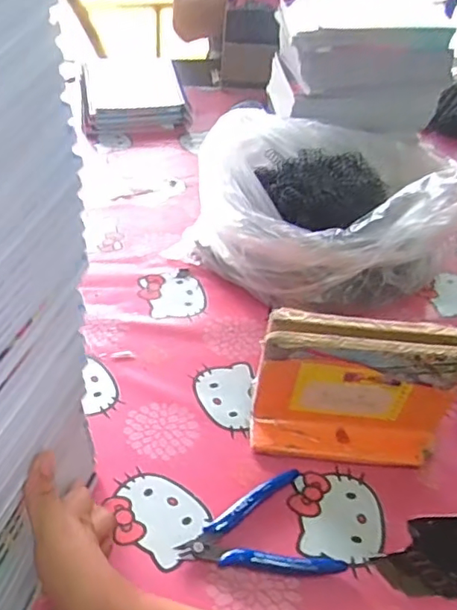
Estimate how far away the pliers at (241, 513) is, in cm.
42.8
